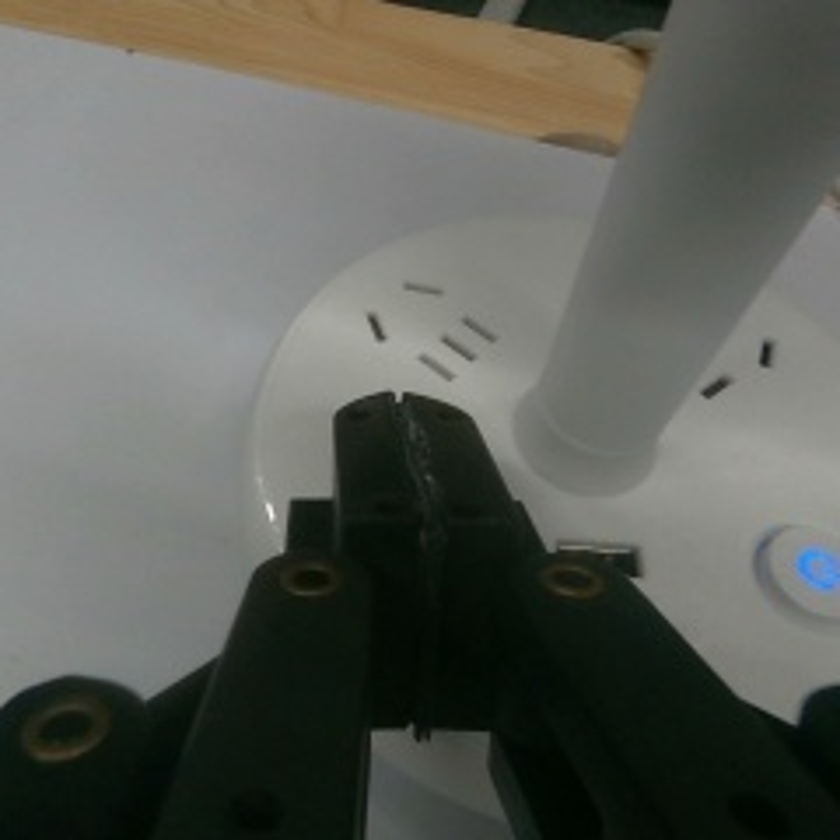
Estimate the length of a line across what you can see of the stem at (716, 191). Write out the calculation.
True span ~ 2.2 cm
Opposite edges: (630, 131), (791, 243)
Span in pixels = sqrt((791 - 630)**2 + (243 - 131)**2) = 196 px
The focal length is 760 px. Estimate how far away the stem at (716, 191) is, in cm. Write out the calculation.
Distance from the camera = focal length * true span / span in pixels = 760 * 2.2 / 196 = 8.5 cm
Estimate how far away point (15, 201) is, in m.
0.209
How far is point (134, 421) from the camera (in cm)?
16.9
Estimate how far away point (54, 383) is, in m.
0.174
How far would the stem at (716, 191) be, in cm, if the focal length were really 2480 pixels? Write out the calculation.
Distance from the camera = focal length * true span / span in pixels = 2480 * 2.2 / 196 = 27.8 cm
